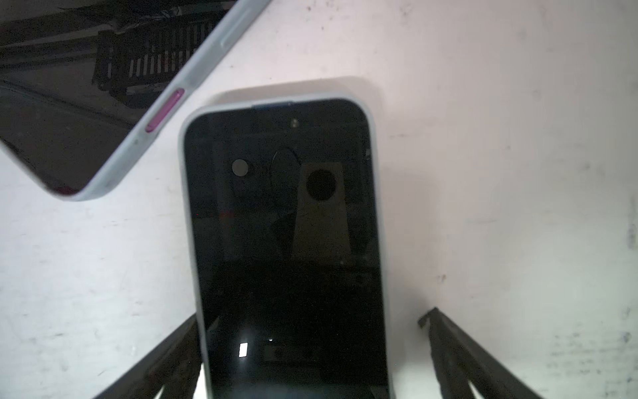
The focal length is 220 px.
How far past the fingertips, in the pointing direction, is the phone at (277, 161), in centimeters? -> 1.7 centimeters
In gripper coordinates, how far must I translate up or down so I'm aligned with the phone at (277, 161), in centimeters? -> up: 6.2 centimeters
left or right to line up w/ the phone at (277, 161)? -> left
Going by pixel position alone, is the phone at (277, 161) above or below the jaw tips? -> above
